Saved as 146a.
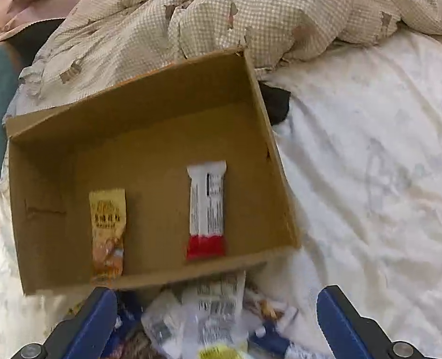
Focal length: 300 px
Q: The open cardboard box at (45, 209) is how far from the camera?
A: 31.9 centimetres
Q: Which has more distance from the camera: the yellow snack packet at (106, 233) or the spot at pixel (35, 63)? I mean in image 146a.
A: the spot at pixel (35, 63)
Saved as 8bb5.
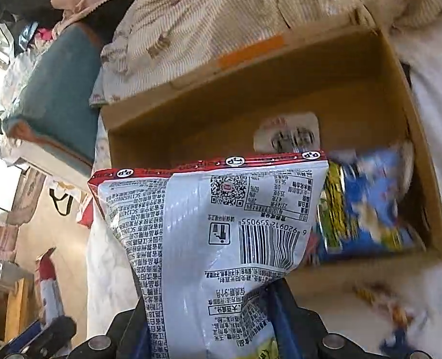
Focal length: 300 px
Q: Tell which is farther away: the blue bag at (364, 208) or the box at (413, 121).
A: the blue bag
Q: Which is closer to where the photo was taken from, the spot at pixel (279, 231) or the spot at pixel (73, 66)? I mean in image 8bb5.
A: the spot at pixel (279, 231)
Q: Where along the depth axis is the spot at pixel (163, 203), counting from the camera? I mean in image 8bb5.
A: 9.8 centimetres
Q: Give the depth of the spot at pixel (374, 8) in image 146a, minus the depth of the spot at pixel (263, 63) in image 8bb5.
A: 17.4 centimetres
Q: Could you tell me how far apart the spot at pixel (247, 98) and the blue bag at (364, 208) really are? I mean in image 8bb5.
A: 15.4 centimetres
